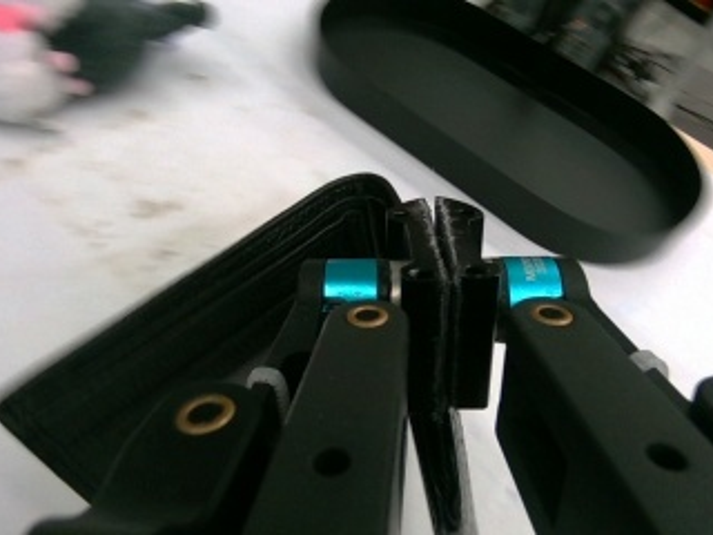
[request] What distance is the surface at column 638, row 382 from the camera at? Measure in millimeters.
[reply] roughly 59 mm
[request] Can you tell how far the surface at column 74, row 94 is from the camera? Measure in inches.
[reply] roughly 11.2 in
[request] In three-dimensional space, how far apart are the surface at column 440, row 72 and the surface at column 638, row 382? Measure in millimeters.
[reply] roughly 351 mm
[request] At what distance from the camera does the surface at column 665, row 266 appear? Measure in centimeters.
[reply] roughly 28.0 cm
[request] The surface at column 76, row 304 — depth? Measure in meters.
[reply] roughly 0.215 m
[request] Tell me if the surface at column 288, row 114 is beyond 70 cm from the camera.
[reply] no
